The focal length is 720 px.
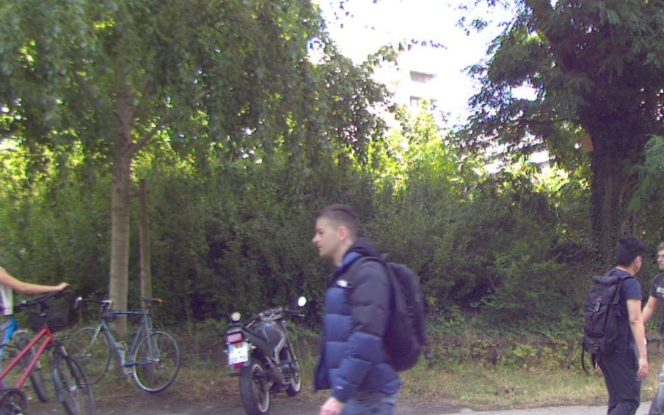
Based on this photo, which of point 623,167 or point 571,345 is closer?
point 571,345

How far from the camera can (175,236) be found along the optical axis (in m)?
11.0

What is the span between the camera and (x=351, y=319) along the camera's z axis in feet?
11.6

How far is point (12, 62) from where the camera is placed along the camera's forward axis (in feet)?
20.1

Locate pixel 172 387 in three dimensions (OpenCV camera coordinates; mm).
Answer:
(-1769, 1956, 8245)

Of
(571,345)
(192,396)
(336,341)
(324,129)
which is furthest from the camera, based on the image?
(324,129)

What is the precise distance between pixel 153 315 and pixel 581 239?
789 centimetres

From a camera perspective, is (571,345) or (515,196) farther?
(515,196)

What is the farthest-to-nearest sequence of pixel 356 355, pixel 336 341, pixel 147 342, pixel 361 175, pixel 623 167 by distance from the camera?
pixel 361 175
pixel 623 167
pixel 147 342
pixel 336 341
pixel 356 355

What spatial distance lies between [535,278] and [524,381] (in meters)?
2.22

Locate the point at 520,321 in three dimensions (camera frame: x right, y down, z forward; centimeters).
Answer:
(283, 164, 1051)

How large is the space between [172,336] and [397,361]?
22.8ft

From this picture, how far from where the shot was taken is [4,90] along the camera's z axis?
21.4ft

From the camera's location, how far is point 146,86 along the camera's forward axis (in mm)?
7602

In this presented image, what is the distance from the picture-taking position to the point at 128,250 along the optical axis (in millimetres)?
10278

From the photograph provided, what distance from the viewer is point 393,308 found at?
3.53 m

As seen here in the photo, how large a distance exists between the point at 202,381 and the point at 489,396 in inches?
136

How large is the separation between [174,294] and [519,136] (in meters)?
6.56

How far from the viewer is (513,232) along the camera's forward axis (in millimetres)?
11451

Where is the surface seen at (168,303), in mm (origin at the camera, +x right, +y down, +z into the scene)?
(-2251, 1310, 10367)

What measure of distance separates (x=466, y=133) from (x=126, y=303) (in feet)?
18.9

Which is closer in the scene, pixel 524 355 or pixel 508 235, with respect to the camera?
pixel 524 355

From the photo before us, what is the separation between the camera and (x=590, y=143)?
11916mm
